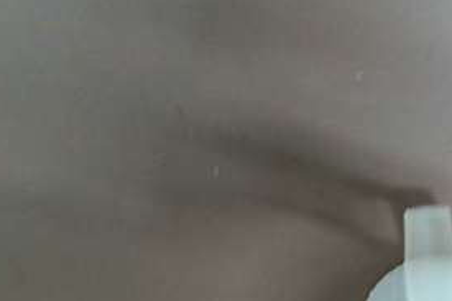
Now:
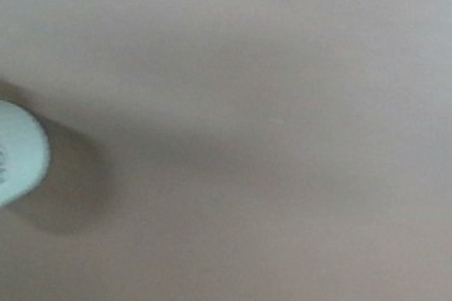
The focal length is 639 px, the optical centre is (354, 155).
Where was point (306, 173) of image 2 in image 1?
out of view
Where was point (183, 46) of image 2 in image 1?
out of view
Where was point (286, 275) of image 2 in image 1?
out of view
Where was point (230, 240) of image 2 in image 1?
out of view
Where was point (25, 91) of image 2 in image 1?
out of view
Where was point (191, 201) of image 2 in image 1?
out of view
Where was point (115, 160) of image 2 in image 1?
out of view
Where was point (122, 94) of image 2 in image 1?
out of view
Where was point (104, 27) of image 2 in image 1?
out of view
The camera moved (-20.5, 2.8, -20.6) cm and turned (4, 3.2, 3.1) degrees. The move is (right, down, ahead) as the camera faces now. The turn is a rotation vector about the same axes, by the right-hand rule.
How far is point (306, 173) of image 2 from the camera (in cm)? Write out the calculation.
Same point in image 1: out of view, so can't triangulate
Estimated depth ≈ 48.1 cm
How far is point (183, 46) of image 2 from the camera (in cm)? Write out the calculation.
Same point in image 1: out of view, so can't triangulate
Estimated depth ≈ 46.4 cm
